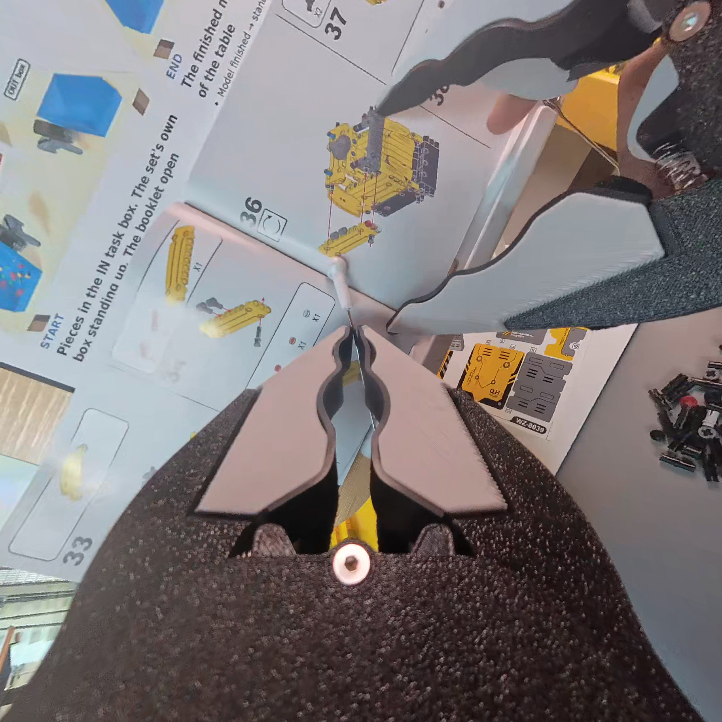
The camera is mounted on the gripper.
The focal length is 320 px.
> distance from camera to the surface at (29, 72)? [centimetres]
around 13.1 centimetres
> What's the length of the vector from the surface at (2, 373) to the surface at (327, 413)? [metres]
around 0.153 metres
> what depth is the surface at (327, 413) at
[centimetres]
around 9.7 centimetres
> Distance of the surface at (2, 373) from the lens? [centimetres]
around 13.9 centimetres
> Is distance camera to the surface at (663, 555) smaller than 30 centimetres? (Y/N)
Y
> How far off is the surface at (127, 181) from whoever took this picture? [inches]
around 5.5 inches
